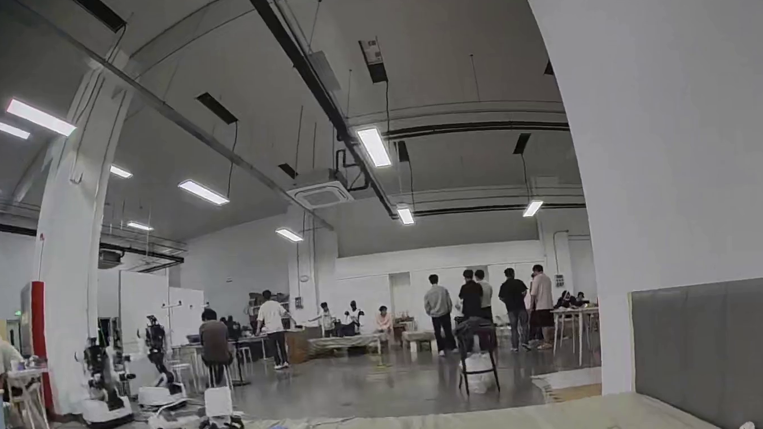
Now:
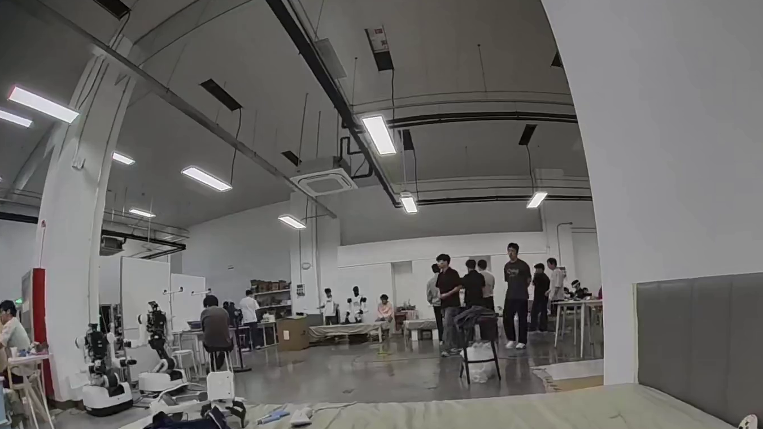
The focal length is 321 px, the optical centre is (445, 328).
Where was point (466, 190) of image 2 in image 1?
[462, 200]
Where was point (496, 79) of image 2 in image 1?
[489, 89]
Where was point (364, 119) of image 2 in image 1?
[359, 131]
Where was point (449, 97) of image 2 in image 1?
[443, 108]
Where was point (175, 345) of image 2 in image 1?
[175, 359]
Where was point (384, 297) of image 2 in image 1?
[383, 309]
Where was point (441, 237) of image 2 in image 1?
[439, 247]
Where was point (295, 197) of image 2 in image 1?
[292, 210]
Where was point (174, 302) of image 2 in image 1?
[173, 315]
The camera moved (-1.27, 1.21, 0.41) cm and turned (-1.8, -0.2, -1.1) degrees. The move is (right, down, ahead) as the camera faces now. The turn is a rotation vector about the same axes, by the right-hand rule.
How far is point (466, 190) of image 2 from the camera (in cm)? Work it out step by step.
In image 1: (462, 200)
Lens distortion: too large to triangulate
Depth by eye ≈ 792.8 cm
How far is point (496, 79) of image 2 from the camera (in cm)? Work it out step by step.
In image 1: (489, 89)
Lens distortion: too large to triangulate
Depth by eye ≈ 487.4 cm
